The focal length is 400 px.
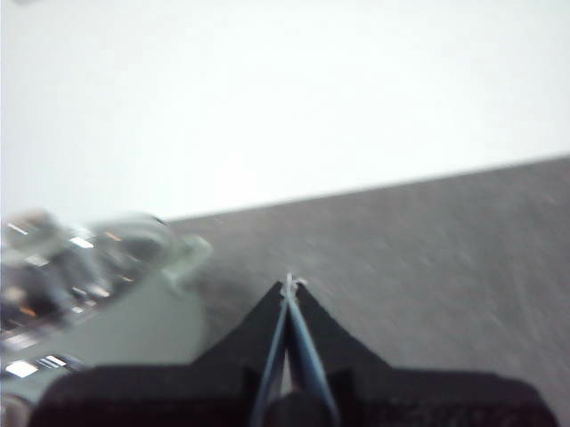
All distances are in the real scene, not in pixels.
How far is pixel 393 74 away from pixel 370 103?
0.202 ft

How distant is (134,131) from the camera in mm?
804

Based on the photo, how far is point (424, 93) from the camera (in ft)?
2.290

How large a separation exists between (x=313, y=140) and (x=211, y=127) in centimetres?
20.2

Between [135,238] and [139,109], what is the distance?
405 mm

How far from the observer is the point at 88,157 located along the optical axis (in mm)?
838

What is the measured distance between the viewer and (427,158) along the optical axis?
74.6 cm

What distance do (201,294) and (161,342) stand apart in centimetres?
21.3

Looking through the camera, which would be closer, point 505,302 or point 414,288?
point 505,302

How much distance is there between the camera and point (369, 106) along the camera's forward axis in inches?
28.46

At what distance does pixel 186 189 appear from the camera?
0.849 meters

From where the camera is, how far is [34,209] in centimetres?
91.3

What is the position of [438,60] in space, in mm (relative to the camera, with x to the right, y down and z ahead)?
(242, -253, 669)

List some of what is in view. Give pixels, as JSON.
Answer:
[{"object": "pot", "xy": [97, 294]}]

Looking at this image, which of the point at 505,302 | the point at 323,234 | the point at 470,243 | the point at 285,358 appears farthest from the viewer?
the point at 323,234

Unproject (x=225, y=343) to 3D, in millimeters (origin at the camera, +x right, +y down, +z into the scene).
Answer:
(-15, 29, 88)

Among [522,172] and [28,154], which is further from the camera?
[28,154]

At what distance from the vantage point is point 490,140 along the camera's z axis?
71.1 centimetres
